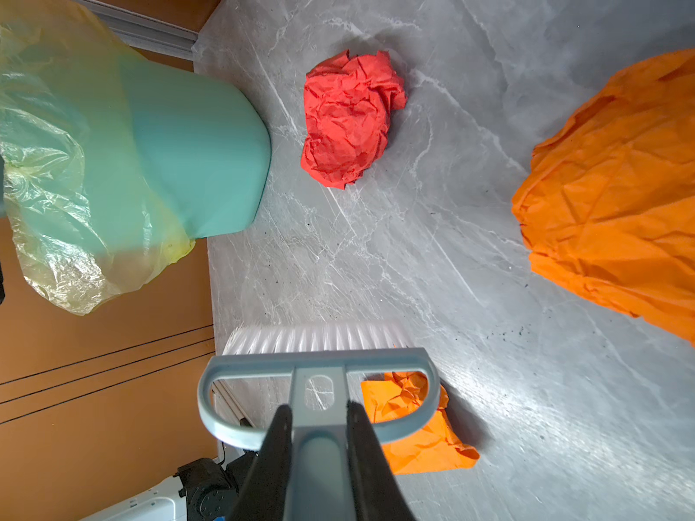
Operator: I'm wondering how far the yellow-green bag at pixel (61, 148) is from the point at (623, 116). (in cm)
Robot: 37.1 cm
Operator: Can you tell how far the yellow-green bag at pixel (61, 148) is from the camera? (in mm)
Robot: 221 mm
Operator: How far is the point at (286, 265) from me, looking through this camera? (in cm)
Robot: 40.3 cm
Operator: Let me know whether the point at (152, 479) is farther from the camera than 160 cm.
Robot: no
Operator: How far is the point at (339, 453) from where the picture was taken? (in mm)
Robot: 79 mm
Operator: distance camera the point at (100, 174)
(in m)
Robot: 0.245 m
